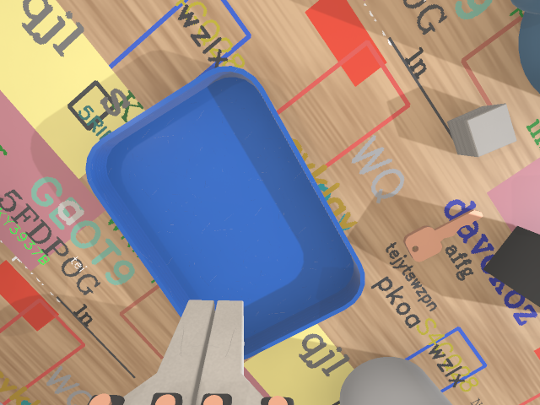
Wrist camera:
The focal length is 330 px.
[INFO] dist the tray at (227, 208) to the key at (434, 237): 5 inches
[INFO] the cube at (482, 130) z-depth: 7 inches
[INFO] camera range to pixel (141, 126): 7 inches
[INFO] the tray at (227, 208) z distance from camera: 8 inches
[INFO] depth at the key at (434, 237): 8 inches
[INFO] distance from camera to pixel (134, 55): 7 inches
[INFO] depth of pixel (460, 81): 7 inches
[INFO] depth reading for pixel (316, 121): 7 inches
